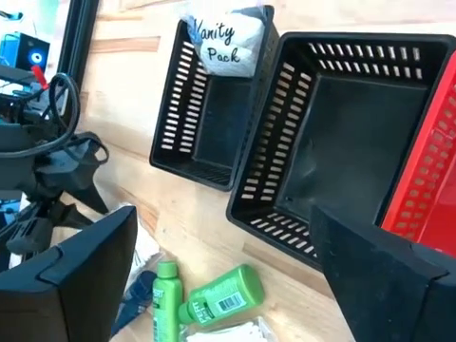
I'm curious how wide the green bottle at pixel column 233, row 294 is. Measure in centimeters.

Probably around 3.4 centimeters.

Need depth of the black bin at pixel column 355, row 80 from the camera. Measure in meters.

Roughly 0.246 meters from the viewpoint.

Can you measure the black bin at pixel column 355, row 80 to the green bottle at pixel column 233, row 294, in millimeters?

About 210 millimeters, straight-line.

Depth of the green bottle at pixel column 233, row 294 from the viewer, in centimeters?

Around 28.0 centimeters.

